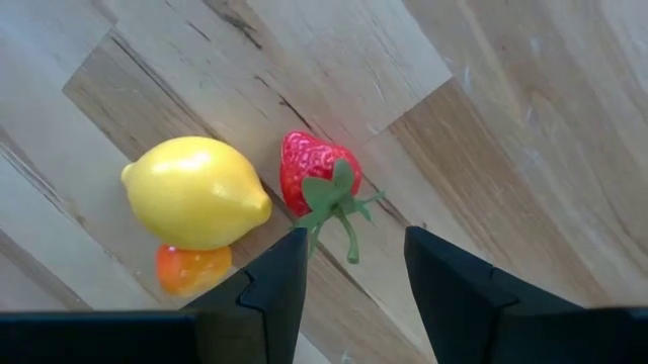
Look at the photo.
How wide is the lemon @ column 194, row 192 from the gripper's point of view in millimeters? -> 44 millimeters
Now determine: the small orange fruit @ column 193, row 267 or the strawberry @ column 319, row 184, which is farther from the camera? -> the small orange fruit
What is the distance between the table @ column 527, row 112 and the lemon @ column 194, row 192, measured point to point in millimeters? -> 127 millimeters
